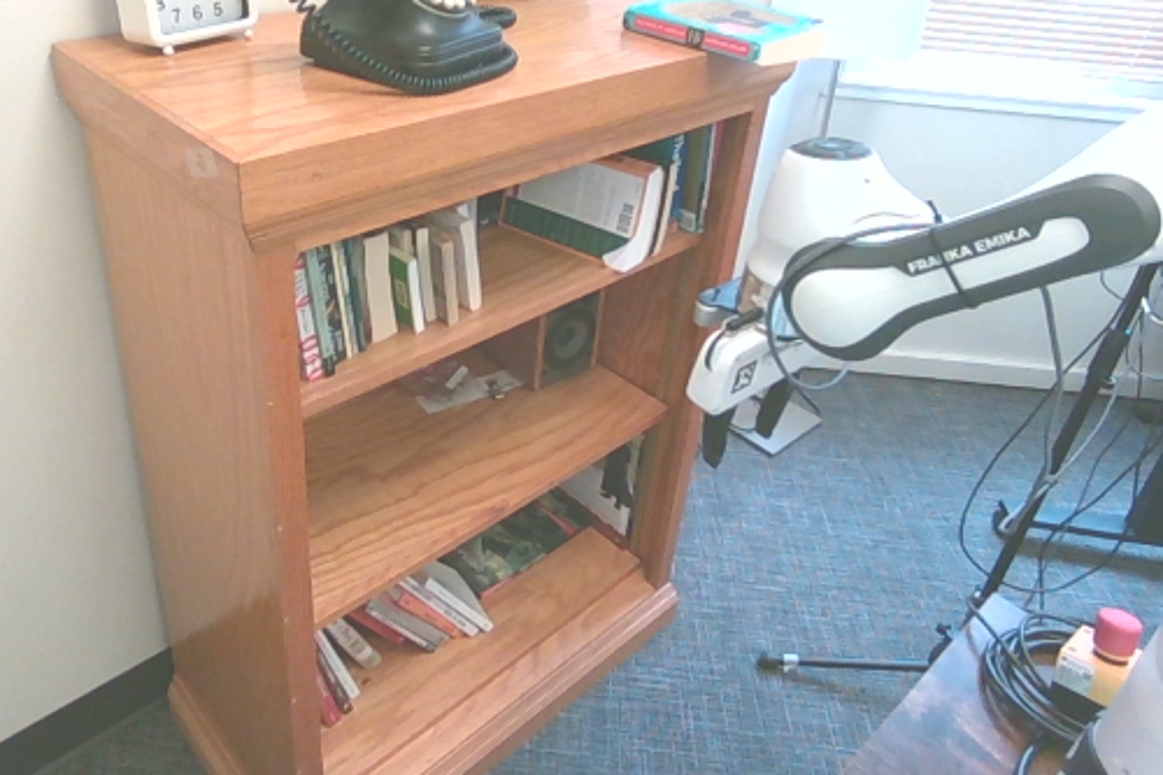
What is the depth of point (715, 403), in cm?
86.8
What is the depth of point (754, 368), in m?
0.885
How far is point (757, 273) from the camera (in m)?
0.862
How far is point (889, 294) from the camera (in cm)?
69.2
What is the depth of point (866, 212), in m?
0.794
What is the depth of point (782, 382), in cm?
97.2
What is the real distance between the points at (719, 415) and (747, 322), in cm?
11.1
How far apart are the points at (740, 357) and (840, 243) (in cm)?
16.9
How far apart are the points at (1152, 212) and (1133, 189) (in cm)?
1.8
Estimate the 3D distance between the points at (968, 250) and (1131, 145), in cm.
11.4
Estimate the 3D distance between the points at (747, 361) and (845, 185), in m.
0.187
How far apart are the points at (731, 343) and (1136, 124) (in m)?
0.349
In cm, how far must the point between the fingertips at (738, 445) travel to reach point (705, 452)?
5.1
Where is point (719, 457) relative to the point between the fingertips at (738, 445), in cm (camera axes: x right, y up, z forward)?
-3.2, -0.3, -4.5
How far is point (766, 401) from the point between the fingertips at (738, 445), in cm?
5.6
